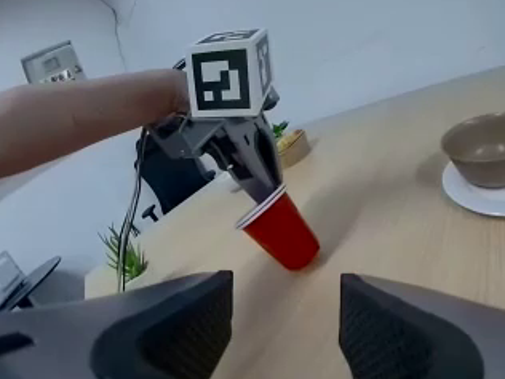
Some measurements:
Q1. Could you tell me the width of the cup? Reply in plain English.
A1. Width-wise, the cup comes in at 2.1 in.

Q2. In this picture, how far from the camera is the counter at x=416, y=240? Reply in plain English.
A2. From where the picture was taken, the counter is about 8.6 in away.

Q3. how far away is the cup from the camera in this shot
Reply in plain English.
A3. The cup appears at a camera distance of 9.7 in.

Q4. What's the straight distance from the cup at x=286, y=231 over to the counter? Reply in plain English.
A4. The cup and the counter are 5.3 in apart.

